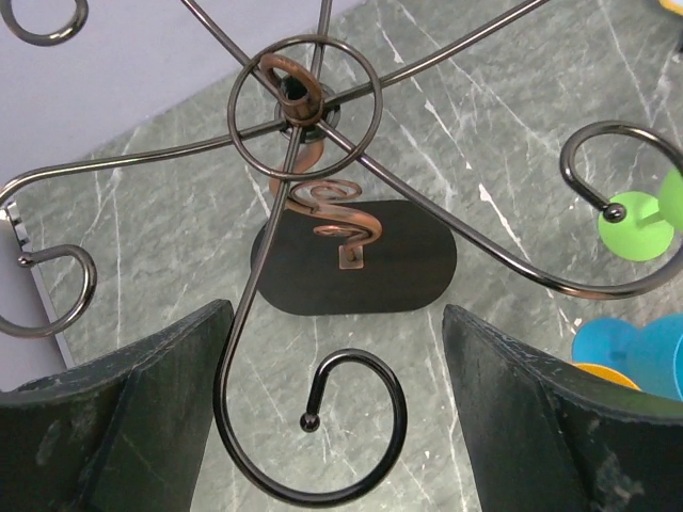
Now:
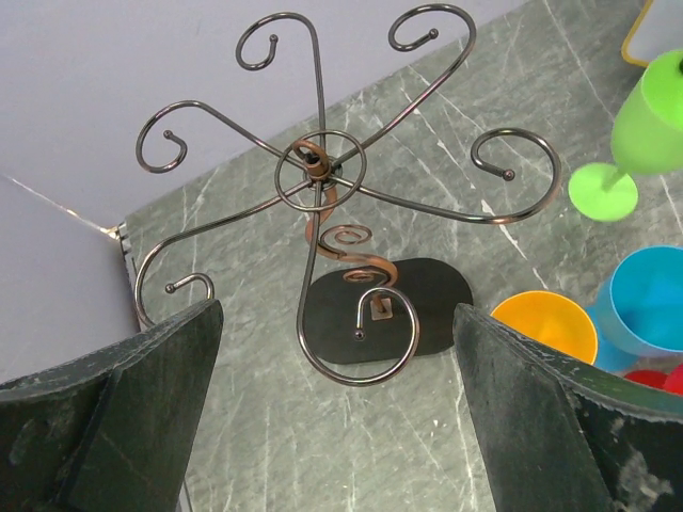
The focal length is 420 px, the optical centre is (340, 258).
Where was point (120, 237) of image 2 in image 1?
[11, 219]
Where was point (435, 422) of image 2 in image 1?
[427, 454]
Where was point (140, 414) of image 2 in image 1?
on the gripper
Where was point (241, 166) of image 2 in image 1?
[169, 128]
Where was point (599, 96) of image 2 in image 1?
[622, 50]
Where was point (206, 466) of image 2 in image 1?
hidden
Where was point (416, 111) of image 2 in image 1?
[398, 58]
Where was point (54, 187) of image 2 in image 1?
out of view
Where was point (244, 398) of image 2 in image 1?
hidden
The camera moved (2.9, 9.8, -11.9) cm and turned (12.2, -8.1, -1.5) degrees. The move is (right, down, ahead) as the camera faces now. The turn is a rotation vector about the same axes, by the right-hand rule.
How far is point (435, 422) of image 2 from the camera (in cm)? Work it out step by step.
Match in image 1: (427, 454)
Lens distortion: small
Corrected for the turn = (427, 454) rotated by (-12.2, 8.1, 1.5) degrees = (501, 593)
Disparity in y = 593 - 422 = 171 px
Pixels from centre = 593 - 258 = 335 px
Depth = (focal length * move down - pixels from centre * move ahead) / disparity = (420 * 9.8 - 335 * (-11.9)) / 171 = (4116 - (-3986.5)) / 171 = 8102.5 / 171 = 47.4 cm
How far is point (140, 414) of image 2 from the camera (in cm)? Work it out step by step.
Match in image 1: it moves with the camera, so can't triangulate
Estimated depth ≈ 9.1 cm
